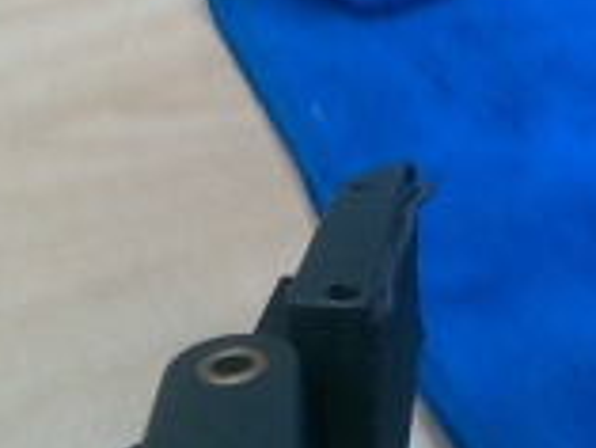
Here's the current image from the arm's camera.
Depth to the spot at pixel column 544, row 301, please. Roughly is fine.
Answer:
17 centimeters
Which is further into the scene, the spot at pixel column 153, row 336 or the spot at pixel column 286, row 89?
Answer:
The spot at pixel column 286, row 89
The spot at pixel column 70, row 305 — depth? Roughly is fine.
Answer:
18 centimeters
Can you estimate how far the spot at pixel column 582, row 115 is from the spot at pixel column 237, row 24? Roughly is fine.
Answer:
9 centimeters
